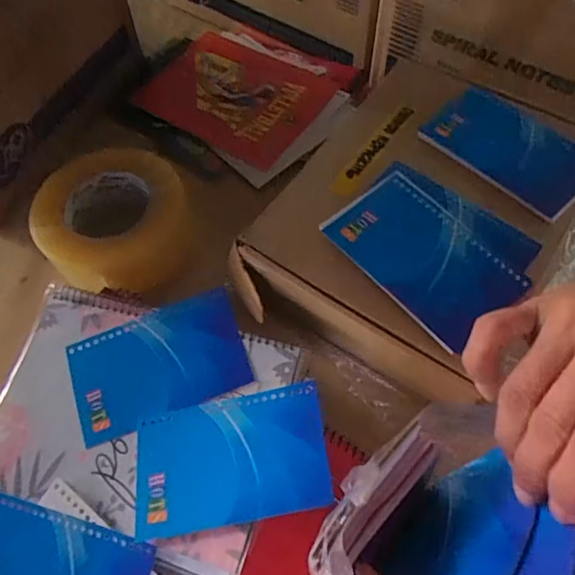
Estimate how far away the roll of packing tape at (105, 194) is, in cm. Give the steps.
Endpoints: (28, 219), (190, 219)
Physical span ≈ 14.9 cm
Span in the image = 190 − 28 = 162 px
Focal length ≈ 490 px
Distance from the camera = focal length × physical span / span in the image = 490 × 14.9 / 162 = 45.1 cm
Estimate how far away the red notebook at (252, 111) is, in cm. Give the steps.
Endpoints: (132, 102), (344, 90)
Physical span ≈ 24.5 cm
Span in the image = √((344 − 132)² + (102 − 90)²) = 212 px
Distance from the camera = focal length × physical span / span in the image = 490 × 24.5 / 212 = 56.6 cm
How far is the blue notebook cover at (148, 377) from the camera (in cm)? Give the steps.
Endpoints: (74, 399), (238, 332)
Physical span ≈ 13.2 cm
Span in the image = √((238 − 74)² + (399 − 332)²) = 177 px
Distance from the camera = focal length × physical span / span in the image = 490 × 13.2 / 177 = 36.5 cm
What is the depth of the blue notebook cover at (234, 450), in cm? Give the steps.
Endpoints: (136, 480), (325, 442)
Physical span ≈ 12.8 cm
Span in the image = √((325 − 136)² + (480 − 442)²) = 193 px
Distance from the camera = focal length × physical span / span in the image = 490 × 12.8 / 193 = 32.5 cm
